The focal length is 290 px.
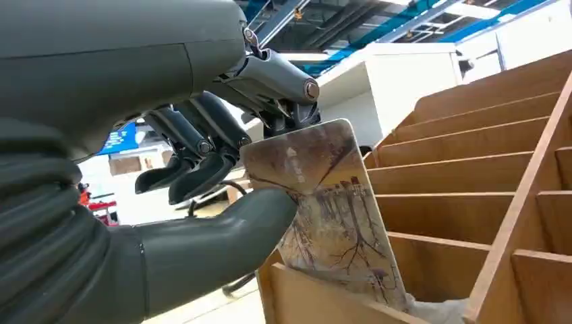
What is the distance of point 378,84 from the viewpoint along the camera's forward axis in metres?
0.40

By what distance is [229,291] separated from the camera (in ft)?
0.94

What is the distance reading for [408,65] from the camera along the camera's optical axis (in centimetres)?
43.2

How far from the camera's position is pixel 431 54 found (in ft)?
1.51

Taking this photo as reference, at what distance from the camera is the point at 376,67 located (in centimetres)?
40.2

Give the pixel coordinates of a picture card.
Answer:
(324, 210)

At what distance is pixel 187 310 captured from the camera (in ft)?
0.90

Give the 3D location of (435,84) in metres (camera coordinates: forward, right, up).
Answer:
(0.457, 0.230, 0.126)

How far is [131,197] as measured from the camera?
144.4 cm

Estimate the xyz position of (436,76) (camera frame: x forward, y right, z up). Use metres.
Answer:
(0.460, 0.233, 0.139)

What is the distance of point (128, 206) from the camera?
1.43 metres
